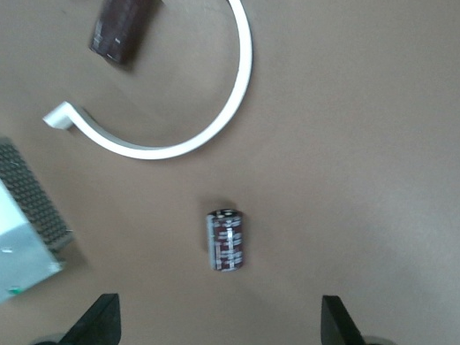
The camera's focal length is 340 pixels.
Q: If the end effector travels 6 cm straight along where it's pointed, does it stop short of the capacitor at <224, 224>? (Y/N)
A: Y
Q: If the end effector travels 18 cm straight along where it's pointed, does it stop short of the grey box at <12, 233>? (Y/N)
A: N
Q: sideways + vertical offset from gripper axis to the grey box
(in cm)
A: left: 18.0 cm, up: 1.2 cm
